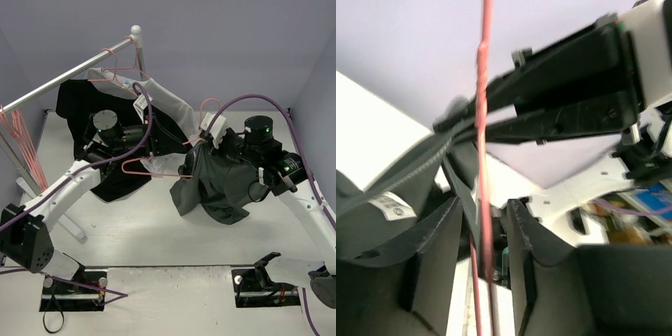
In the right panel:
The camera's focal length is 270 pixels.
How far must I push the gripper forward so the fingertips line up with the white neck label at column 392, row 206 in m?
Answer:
0.017
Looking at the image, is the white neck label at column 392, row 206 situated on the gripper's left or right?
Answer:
left
